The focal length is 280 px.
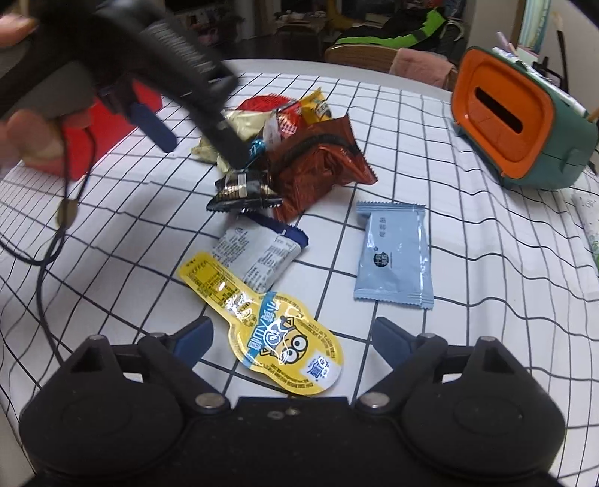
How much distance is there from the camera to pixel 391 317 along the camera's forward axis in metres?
0.18

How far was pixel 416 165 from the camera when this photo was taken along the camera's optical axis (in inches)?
11.05

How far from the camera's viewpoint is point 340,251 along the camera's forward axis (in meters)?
0.21

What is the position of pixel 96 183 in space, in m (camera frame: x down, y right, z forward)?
(-0.092, -0.249, 0.280)

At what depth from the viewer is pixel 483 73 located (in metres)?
0.24

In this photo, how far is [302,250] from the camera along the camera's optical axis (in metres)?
0.22

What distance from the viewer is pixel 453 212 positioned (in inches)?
9.45

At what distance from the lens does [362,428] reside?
48 mm

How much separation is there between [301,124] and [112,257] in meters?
0.24

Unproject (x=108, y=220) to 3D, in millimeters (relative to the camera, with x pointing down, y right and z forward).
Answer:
(-37, -191, 241)

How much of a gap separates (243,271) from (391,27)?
2037 mm

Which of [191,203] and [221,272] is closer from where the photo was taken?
[221,272]

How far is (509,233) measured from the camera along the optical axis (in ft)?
0.73

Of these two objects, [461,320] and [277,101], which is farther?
[277,101]

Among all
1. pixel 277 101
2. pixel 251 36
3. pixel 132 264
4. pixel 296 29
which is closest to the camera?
pixel 132 264

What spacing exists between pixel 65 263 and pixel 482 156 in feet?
1.68

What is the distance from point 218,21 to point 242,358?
14.667 feet
